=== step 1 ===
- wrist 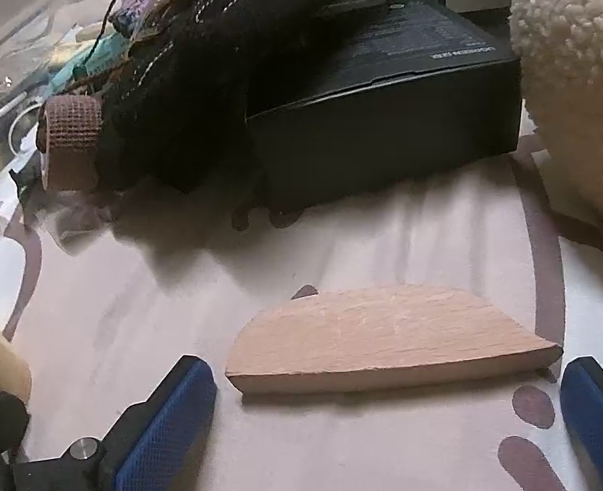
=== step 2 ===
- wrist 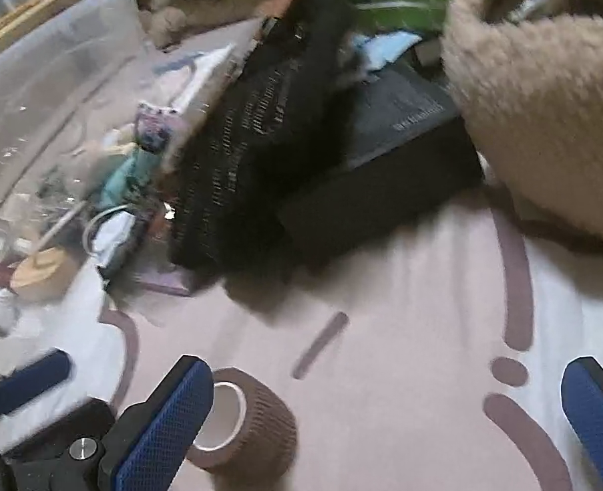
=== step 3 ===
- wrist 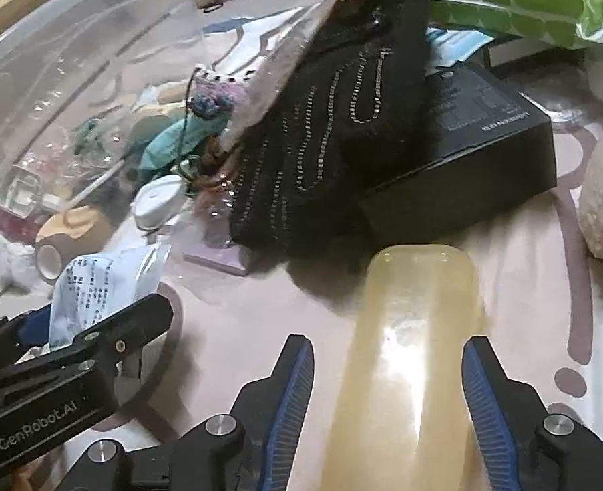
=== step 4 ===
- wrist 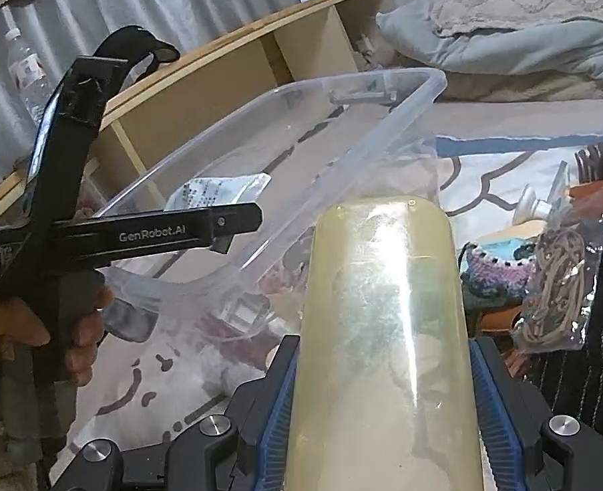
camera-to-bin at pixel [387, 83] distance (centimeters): 46.3
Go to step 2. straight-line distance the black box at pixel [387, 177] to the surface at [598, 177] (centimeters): 9.6
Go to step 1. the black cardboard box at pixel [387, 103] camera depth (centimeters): 12.9
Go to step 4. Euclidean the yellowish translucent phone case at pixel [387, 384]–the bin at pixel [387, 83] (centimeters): 44.3
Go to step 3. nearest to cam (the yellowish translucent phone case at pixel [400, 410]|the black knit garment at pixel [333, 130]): yellowish translucent phone case
